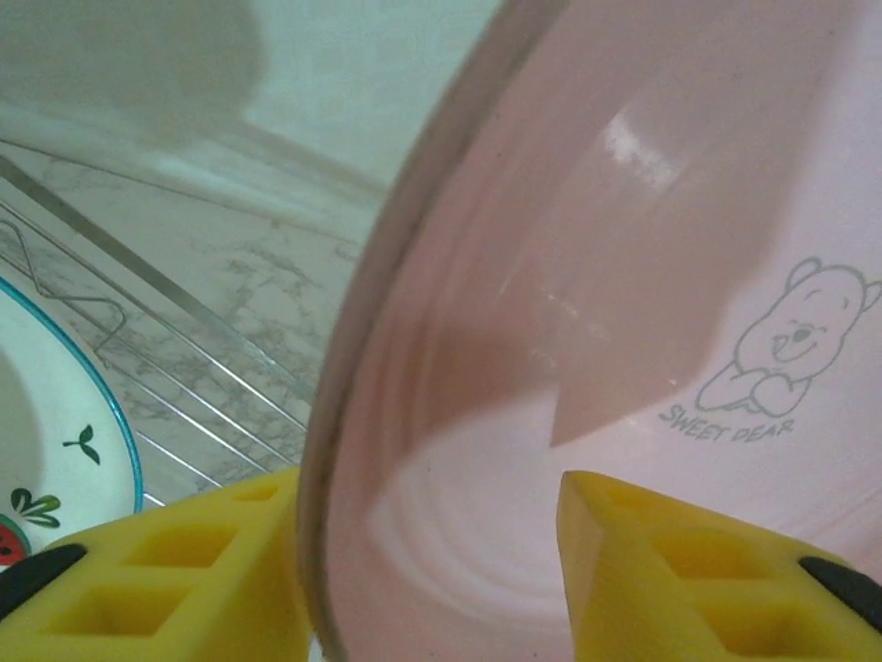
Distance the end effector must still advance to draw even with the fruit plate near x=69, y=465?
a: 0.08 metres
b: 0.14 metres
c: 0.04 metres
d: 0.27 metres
a
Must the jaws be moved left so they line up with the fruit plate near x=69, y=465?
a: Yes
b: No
a
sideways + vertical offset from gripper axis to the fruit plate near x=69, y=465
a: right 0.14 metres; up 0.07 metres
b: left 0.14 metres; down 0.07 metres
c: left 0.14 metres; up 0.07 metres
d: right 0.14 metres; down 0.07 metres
b
